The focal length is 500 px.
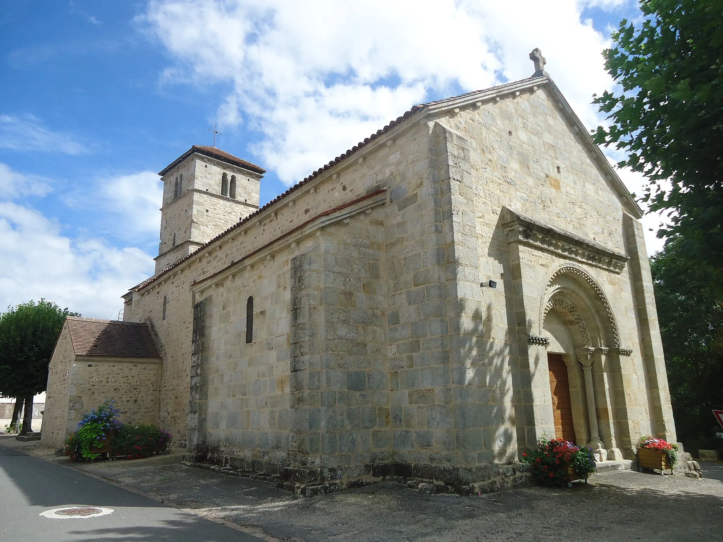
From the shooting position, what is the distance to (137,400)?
18625 millimetres

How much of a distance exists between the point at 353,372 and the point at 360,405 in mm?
597

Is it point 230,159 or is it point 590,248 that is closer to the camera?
point 590,248

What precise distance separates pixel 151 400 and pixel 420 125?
49.3ft

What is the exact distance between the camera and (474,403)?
27.2 feet

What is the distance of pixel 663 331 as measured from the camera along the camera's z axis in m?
21.2

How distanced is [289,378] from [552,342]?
5.83 m

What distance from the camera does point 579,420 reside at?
11188mm

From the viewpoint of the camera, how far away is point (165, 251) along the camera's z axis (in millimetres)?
27141

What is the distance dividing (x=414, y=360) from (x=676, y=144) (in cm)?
529

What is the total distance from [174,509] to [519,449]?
584 centimetres

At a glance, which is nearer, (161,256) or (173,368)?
(173,368)

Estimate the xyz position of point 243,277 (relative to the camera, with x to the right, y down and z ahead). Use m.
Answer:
(-2.72, 0.16, 11.52)

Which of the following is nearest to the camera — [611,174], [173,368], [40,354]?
[611,174]

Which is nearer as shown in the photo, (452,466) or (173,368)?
(452,466)

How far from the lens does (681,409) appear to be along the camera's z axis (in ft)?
68.4

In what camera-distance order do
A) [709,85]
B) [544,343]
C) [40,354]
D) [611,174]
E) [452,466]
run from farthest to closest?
1. [40,354]
2. [611,174]
3. [544,343]
4. [452,466]
5. [709,85]

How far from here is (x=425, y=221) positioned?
927 cm

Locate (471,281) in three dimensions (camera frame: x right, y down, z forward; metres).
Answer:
(1.95, 0.19, 8.86)

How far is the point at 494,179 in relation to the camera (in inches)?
418

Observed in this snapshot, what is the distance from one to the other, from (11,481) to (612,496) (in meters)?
11.6

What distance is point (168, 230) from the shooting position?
90.0 feet

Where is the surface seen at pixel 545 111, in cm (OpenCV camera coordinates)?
(469, -407, 1281)
